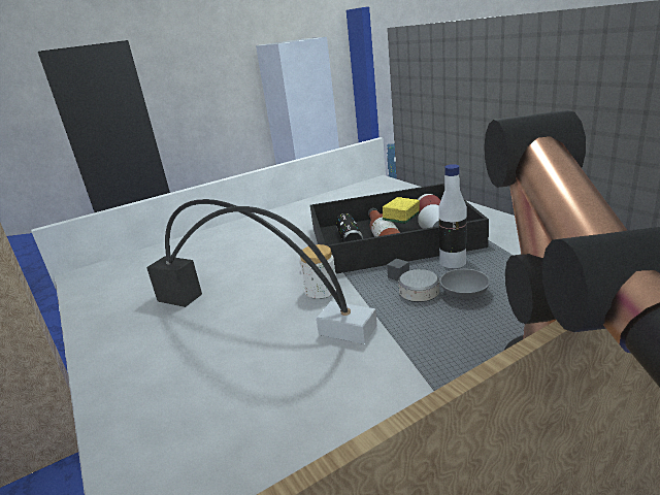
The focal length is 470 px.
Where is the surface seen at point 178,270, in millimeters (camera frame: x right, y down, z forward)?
(-332, 51, 1044)

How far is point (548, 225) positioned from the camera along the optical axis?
56.8 cm

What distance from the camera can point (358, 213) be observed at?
138.9 centimetres

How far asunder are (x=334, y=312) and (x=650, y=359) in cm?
56.0

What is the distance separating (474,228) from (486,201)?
0.407 m

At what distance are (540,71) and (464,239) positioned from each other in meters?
0.503

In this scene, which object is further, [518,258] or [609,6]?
[609,6]

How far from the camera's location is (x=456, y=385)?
1.597 ft

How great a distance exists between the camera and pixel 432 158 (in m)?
1.648

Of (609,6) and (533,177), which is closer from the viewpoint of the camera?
(533,177)

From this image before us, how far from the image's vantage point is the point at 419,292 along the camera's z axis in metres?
0.960

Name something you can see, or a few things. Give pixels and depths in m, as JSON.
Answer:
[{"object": "can", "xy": [348, 228], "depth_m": 1.227}, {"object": "jar", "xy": [309, 277], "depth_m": 1.012}, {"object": "sponge", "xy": [400, 209], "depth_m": 1.192}, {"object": "block", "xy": [397, 268], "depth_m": 1.046}]

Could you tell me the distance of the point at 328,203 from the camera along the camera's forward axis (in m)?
1.363

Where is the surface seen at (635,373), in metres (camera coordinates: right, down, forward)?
(0.443, 0.183, 0.688)

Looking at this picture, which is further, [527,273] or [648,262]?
[527,273]

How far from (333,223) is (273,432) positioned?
77.1 cm

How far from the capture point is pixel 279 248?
1307mm

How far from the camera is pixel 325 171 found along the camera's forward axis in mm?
1665
